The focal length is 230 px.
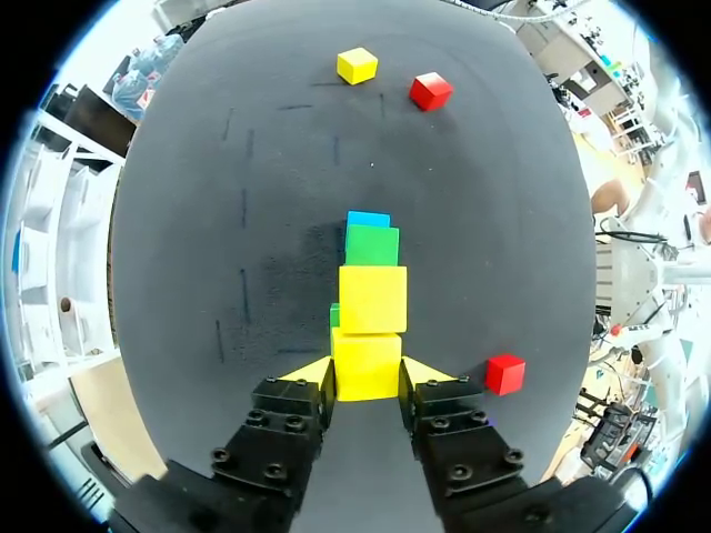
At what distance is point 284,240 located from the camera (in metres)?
0.185

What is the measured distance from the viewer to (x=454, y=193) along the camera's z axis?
201 millimetres

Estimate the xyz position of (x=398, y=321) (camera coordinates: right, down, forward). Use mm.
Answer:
(14, 22, 100)

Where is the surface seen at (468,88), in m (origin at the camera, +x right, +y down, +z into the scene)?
(0.129, -0.232, 0.207)

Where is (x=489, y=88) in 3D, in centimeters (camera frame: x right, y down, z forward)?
(16.8, -25.0, 21.1)

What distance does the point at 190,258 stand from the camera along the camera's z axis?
0.573 feet

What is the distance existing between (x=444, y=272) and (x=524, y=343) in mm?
135

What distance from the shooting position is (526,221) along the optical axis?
210 mm

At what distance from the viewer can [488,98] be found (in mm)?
210

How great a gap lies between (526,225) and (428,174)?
0.125m

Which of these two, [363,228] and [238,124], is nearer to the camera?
[363,228]

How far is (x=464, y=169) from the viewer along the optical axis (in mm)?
203

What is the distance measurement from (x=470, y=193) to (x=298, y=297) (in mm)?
185

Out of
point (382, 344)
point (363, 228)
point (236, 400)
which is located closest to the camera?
point (382, 344)

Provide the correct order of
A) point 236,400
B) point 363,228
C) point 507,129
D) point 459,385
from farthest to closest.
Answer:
1. point 507,129
2. point 236,400
3. point 363,228
4. point 459,385

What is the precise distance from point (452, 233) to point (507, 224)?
69 mm

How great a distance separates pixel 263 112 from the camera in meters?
0.183

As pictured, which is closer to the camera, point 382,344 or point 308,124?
point 382,344

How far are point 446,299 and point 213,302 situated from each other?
20.9 centimetres

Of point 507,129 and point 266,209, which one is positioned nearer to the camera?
point 266,209

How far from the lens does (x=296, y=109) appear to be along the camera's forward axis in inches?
7.33

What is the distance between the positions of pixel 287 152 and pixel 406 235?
13.2 centimetres

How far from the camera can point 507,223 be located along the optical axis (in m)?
0.207
